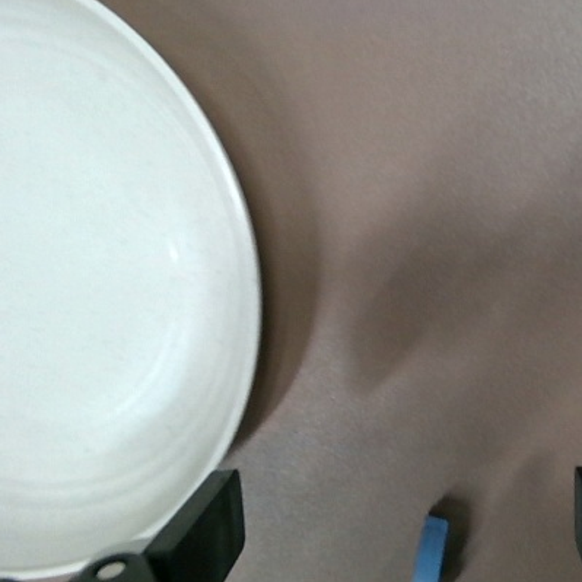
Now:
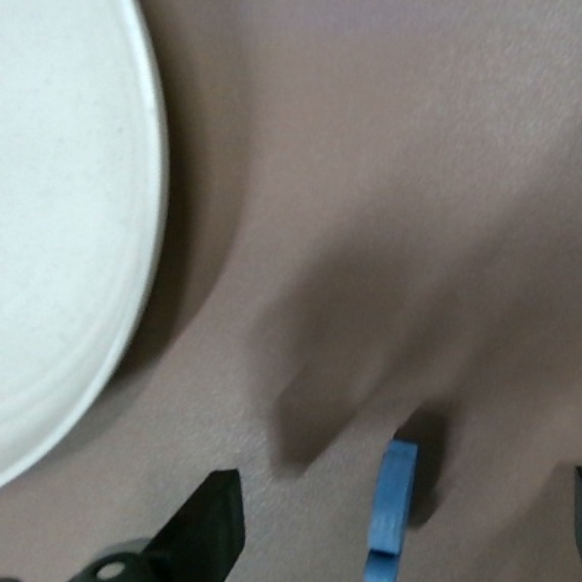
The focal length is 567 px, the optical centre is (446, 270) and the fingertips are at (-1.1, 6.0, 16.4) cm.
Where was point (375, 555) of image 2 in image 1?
out of view
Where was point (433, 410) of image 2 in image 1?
[461, 493]
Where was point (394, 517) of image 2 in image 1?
out of view
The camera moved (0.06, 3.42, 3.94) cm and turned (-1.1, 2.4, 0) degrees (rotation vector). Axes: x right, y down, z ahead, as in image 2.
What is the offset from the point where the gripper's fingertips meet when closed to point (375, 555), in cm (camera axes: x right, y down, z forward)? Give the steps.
In image 1: out of view, so can't triangulate
Estimated depth: about 14.6 cm
Right of the camera = (x - centre x) * depth / focal length = (375 - 446) * 14.6 / 567 = -1.8 cm
Down from the camera = (y - centre y) * depth / focal length = (555 - 270) * 14.6 / 567 = 7.3 cm
Offset = (right, down, depth) - fingertips = (-1.8, 7.3, 14.6) - (-1.1, 6.0, 16.4) = (-0.7, 1.3, -1.8) cm
Between the fingers? maybe
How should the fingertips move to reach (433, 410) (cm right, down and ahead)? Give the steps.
In image 1: (461, 493)
Lens distortion: small
Corrected for the turn = (461, 493) rotated by (1.1, -2.4, 0) degrees = (437, 480)
Parallax in y = 480 - 410 = 70 px
Pixels from centre = 480 - 270 = 210 px
Depth = (focal length * move down - pixels from centre * move ahead) / parallax = (567 * 3.42 - 210 * 3.94) / 70 = (1939.14 - 827.4) / 70 = 1111.74 / 70 = 15.9 cm
Right of the camera = (x - centre x) * depth / focal length = (433 - 446) * 15.9 / 567 = -0.4 cm
Down from the camera = (y - centre y) * depth / focal length = (410 - 270) * 15.9 / 567 = 3.9 cm
Offset = (right, down, depth) - fingertips = (-0.4, 3.9, 15.9) - (-1.1, 6.0, 16.4) = (0.7, -2.1, -0.5) cm
Between the fingers? no
